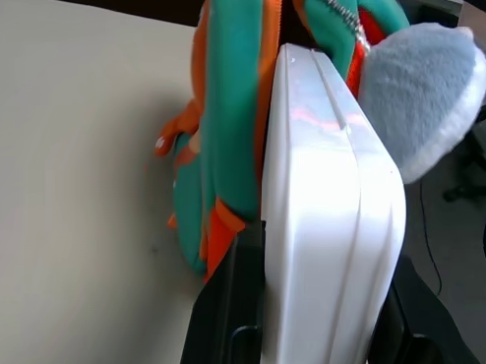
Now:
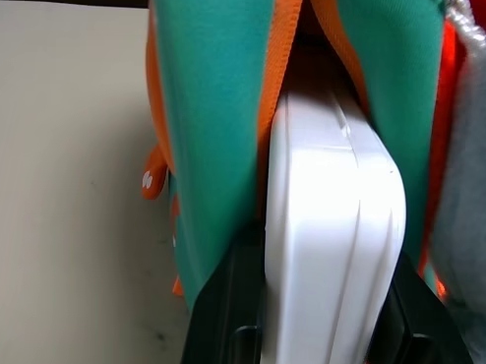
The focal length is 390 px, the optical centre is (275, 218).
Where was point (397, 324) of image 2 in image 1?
on the gripper
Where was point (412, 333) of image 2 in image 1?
on the gripper
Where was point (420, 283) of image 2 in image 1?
on the gripper
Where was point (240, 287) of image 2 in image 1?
on the gripper
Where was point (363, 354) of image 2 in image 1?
on the gripper
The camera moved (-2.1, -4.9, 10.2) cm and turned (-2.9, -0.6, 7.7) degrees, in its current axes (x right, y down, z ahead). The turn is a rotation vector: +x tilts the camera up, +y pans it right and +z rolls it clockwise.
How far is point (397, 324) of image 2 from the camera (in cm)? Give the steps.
Same point in image 1: it moves with the camera, so can't triangulate
Depth ~ 8.4 cm
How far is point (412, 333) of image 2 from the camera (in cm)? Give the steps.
Same point in image 1: it moves with the camera, so can't triangulate
Depth ~ 8.0 cm
